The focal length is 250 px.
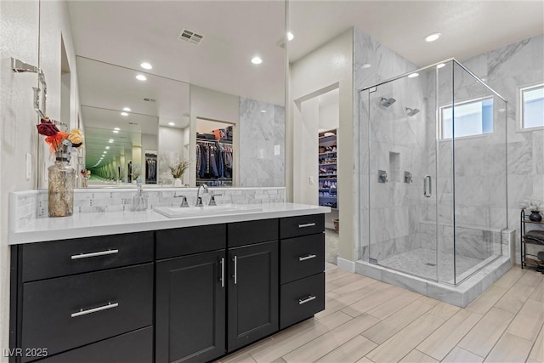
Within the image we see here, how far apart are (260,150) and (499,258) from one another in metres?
3.33

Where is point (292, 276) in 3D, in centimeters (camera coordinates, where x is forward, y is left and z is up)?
(178, -15, -69)

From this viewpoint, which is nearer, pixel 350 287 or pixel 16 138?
pixel 16 138

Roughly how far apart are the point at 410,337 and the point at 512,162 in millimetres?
3160

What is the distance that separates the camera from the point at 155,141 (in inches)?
73.6

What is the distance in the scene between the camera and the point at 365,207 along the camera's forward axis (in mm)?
3141

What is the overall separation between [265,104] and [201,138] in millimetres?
829

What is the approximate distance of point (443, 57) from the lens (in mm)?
3814

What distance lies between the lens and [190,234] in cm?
135

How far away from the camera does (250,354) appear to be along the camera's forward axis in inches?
62.0

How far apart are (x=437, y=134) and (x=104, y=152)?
3.23 meters

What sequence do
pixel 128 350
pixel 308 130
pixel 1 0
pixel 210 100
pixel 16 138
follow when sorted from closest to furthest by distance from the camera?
pixel 1 0, pixel 16 138, pixel 128 350, pixel 210 100, pixel 308 130

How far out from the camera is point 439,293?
229 centimetres

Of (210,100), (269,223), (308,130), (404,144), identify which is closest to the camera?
(269,223)

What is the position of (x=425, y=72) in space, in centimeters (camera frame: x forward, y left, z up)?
(287, -179, 127)

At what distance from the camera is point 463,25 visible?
9.96ft

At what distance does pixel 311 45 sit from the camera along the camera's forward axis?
344cm

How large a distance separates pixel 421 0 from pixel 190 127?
109 inches

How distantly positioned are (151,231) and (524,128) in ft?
15.0

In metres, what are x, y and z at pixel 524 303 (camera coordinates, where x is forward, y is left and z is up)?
(2.23, -2.28, -1.11)

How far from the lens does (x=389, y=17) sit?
2.88 m

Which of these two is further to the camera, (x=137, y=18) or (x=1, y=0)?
(x=137, y=18)

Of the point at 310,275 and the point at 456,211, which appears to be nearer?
the point at 310,275
